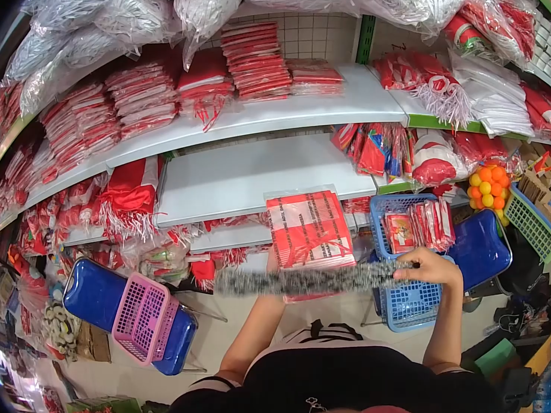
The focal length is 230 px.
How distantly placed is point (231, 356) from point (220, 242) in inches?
33.36

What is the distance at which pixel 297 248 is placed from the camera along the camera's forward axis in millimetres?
393

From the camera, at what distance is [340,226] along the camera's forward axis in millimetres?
410

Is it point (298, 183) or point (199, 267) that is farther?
point (199, 267)

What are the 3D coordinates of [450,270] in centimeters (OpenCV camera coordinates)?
(29.6, 11.1, 29.7)

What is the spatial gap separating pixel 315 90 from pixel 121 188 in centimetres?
77.0

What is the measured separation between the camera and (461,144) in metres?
0.753

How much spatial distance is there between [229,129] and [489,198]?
3.602ft

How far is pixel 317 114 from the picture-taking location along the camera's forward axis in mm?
534

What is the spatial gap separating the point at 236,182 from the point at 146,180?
14.88 inches

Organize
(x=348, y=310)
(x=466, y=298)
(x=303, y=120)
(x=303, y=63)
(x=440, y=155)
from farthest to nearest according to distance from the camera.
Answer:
(x=348, y=310) → (x=466, y=298) → (x=440, y=155) → (x=303, y=63) → (x=303, y=120)

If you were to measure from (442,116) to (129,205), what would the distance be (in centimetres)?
110.6

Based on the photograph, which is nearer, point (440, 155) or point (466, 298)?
point (440, 155)

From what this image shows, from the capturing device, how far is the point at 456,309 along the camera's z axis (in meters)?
0.279

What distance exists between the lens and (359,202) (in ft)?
3.489

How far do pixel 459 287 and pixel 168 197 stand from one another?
1001 mm

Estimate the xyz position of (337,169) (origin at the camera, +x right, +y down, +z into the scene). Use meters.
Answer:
(0.247, -0.149, 0.897)

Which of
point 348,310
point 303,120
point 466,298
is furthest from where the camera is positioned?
point 348,310

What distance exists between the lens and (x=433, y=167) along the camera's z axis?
73.0 centimetres

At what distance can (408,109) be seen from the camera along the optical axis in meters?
0.541

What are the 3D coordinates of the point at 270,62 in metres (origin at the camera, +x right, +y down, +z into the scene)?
(-0.025, -0.364, 0.502)

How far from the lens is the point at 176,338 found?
0.908 m

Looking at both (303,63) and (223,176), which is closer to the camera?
(303,63)
